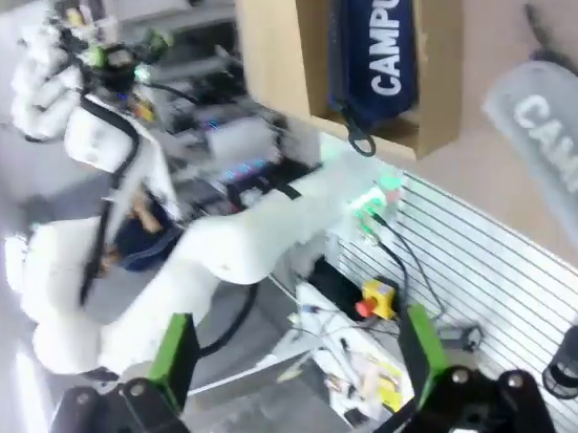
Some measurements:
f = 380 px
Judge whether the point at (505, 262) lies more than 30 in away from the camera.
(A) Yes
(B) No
B
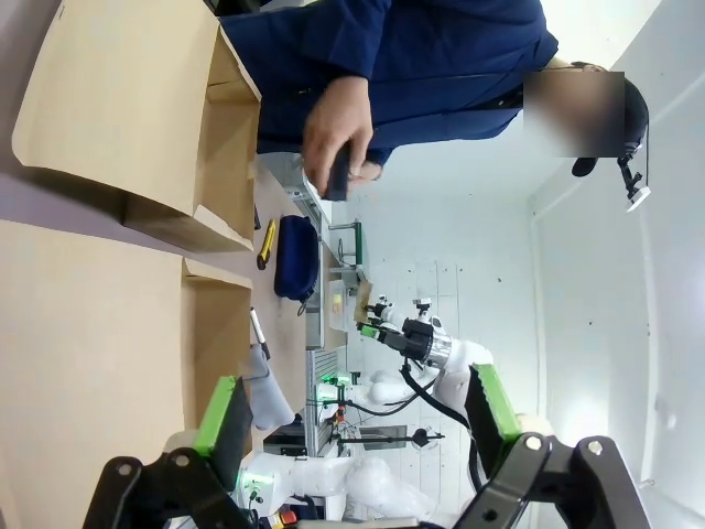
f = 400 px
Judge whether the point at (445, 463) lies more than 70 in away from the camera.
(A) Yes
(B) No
A
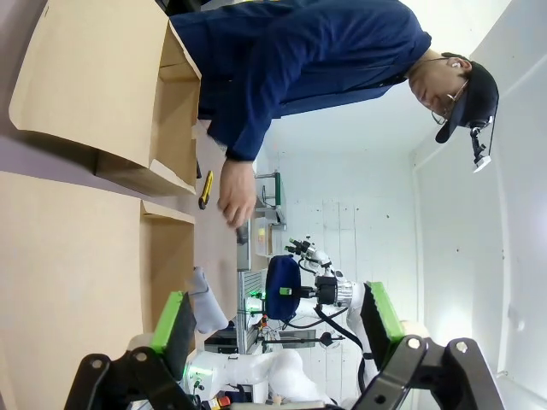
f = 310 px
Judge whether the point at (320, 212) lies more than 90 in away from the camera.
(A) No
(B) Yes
B
